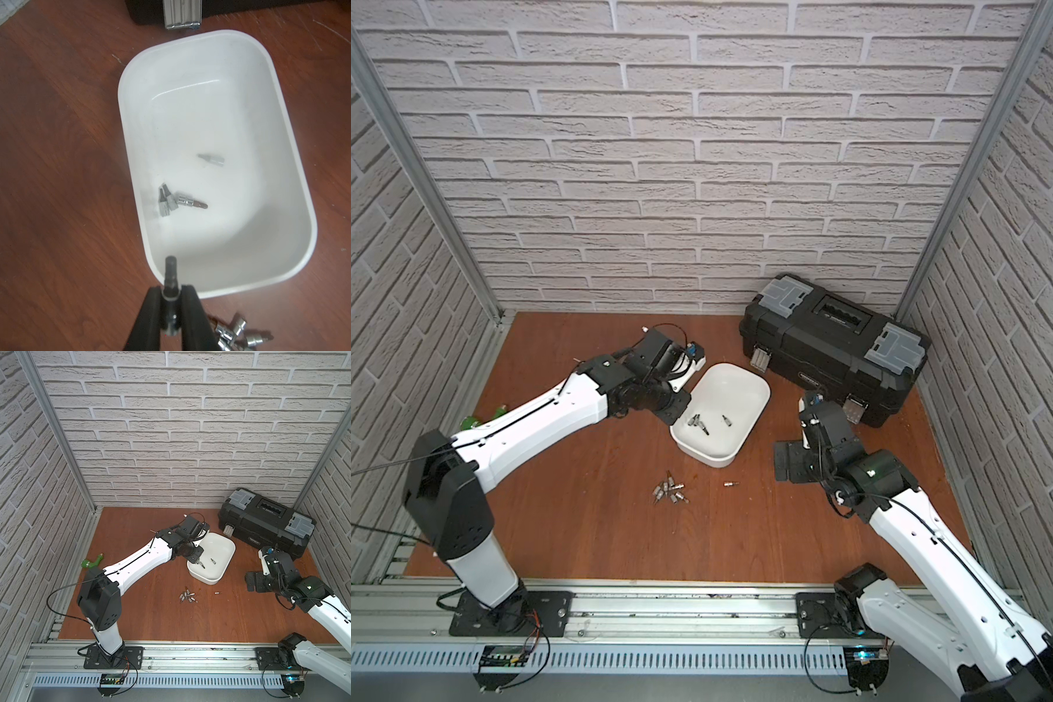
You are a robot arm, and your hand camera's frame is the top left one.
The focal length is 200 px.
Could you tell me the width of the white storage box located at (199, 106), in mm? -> Just about 182 mm.
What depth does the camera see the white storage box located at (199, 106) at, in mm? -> Approximately 272 mm.
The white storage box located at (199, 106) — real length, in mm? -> I'd say 265 mm.
